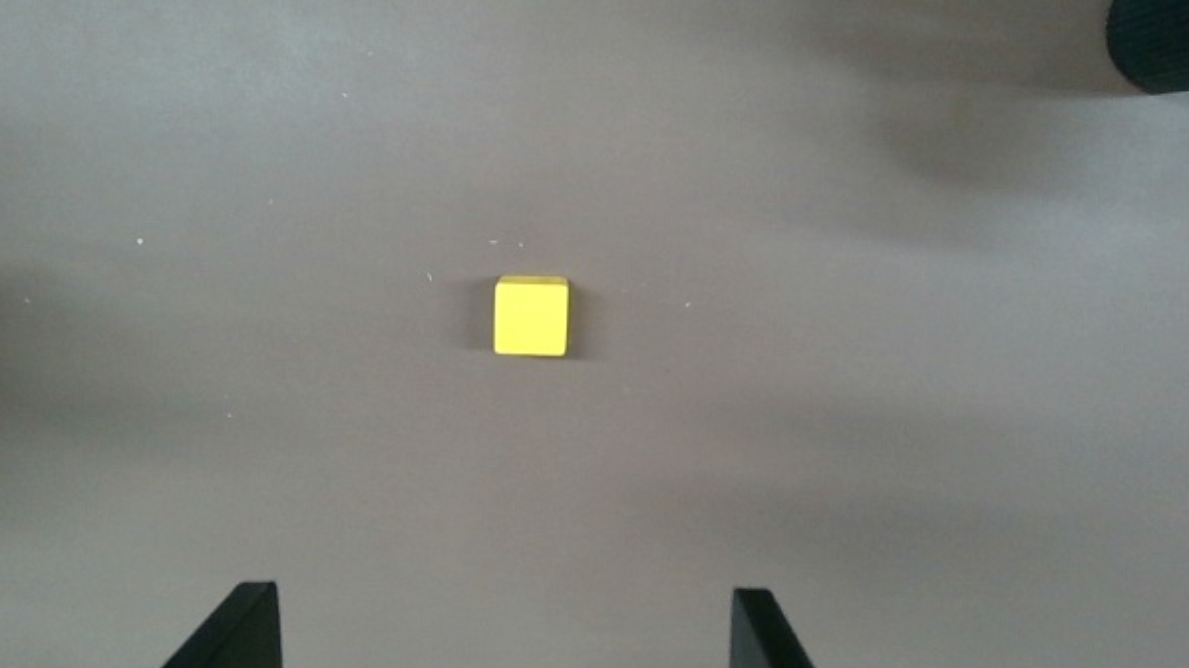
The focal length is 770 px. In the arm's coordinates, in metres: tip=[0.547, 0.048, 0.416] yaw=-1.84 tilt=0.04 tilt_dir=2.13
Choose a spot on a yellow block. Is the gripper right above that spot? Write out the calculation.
Yellow block: at (529, 325)
Going straight down, the gripper lands at: (558, 333)
Error right in the picture ≈ -0.020 m
Error up in the picture ≈ 0.006 m
Picture right, in the arm's axes = (cos(yaw), sin(yaw)) = (cos(-1.84), sin(-1.84)) = (-0.266, -0.964)
Picture up, in the arm's axes = (-sin(yaw), cos(yaw)) = (0.964, -0.266)
Move = error right × picture right + error up × picture up = -0.020 × (-0.266, -0.964) + 0.006 × (0.964, -0.266) = (0.011, 0.018) m
New position = tip + move = (0.547, 0.048) + (0.011, 0.018) = (0.558, 0.066) m
Distance to move = √(0.011² + 0.018²) = 0.021 m
Lined up (within 0.02 m)? 0.021 ≥ 0.02, so no
